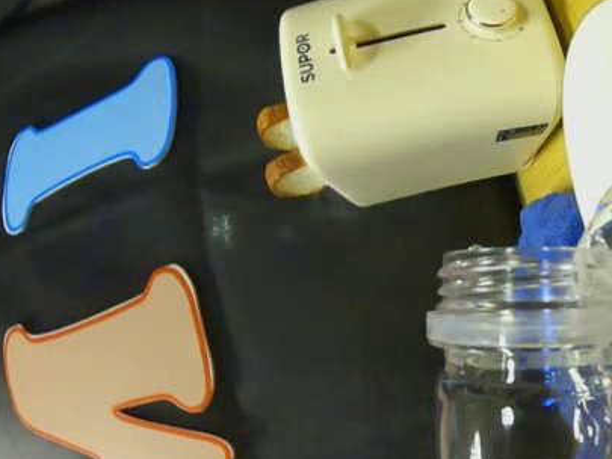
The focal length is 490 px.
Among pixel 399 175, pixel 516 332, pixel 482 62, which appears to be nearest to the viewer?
pixel 516 332

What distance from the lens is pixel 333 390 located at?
1.429 ft

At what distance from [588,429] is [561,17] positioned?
0.886 ft

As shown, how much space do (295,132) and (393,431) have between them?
1.062 ft

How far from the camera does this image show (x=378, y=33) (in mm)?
237

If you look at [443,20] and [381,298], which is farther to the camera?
[381,298]

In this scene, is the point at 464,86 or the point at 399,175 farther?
the point at 399,175

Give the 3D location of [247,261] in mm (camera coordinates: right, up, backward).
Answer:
(-60, -34, -488)

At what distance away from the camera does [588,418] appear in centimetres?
7.1

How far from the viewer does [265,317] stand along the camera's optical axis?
1.535 feet

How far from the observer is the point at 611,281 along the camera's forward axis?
3.00 inches

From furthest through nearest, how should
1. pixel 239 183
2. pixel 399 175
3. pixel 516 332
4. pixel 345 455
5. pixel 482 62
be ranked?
1. pixel 239 183
2. pixel 345 455
3. pixel 399 175
4. pixel 482 62
5. pixel 516 332

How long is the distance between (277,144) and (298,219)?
0.434 feet

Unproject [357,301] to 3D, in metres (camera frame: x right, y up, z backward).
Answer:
(0.048, -0.076, -0.453)

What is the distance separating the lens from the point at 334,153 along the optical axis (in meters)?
0.265

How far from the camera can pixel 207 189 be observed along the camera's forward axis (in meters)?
0.531

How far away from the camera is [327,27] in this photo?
0.245 m

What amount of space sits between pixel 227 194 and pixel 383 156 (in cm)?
27.6

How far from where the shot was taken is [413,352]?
429 millimetres

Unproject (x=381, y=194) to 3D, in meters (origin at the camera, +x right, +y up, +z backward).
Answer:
(0.057, 0.031, -0.371)

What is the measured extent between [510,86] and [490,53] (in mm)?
24

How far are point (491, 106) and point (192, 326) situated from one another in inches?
14.40

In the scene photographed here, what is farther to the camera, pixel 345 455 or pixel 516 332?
pixel 345 455
